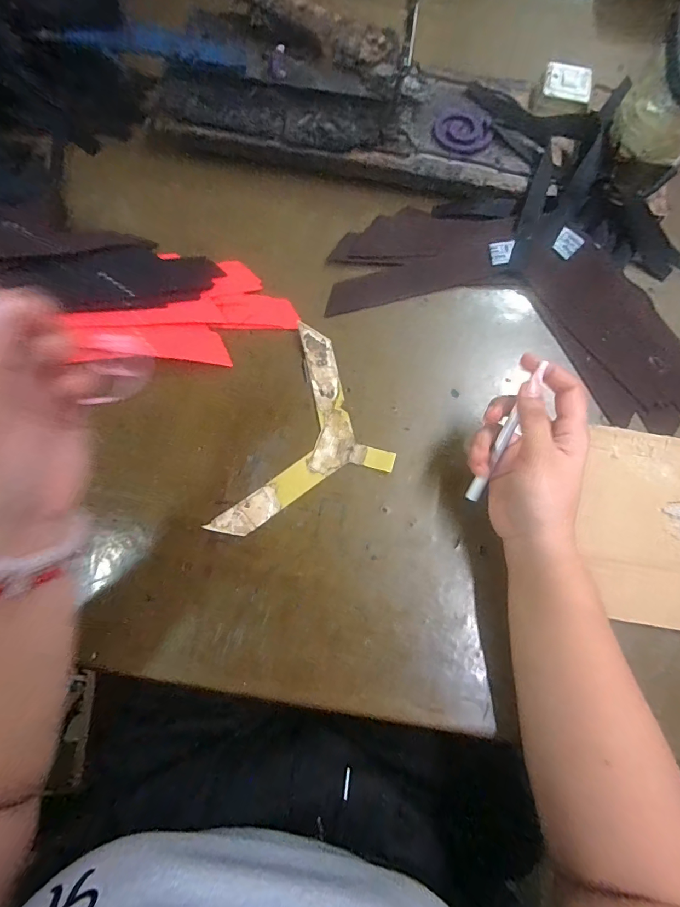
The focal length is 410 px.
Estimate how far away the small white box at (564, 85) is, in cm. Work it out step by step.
Opposite edges: (530, 92), (591, 92)
Actual size ≈ 6.3 cm
Size in the image = 591 - 530 = 61 px
Distance = focal length × actual size / size in the image = 410 × 6.3 / 61 = 42.3 cm
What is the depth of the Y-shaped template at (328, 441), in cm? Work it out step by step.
Opposite edges: (316, 330), (220, 534)
Actual size ≈ 19.5 cm
Size in the image = √((316 - 220)² + (534 - 330)²) = 225 px
Distance = focal length × actual size / size in the image = 410 × 19.5 / 225 = 35.5 cm
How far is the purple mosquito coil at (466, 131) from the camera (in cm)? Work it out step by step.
Opposite edges: (431, 133), (493, 133)
Actual size ≈ 6.2 cm
Size in the image = 493 - 431 = 62 px
Distance = focal length × actual size / size in the image = 410 × 6.2 / 62 = 41.0 cm
